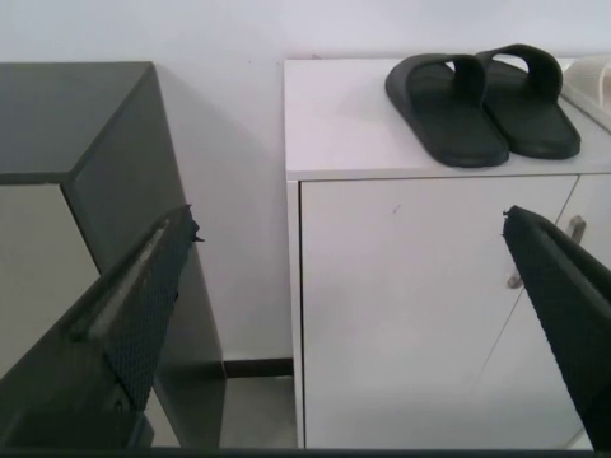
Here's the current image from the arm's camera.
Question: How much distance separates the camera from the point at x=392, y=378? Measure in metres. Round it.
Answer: 0.50 m

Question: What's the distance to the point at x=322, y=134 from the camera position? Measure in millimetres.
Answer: 338 mm

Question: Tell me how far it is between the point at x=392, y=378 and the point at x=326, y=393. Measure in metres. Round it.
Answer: 0.08 m

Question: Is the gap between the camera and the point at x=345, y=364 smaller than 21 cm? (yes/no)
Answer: No

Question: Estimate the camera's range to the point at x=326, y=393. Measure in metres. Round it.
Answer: 0.51 m

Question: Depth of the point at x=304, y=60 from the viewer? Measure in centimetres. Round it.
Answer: 48 cm

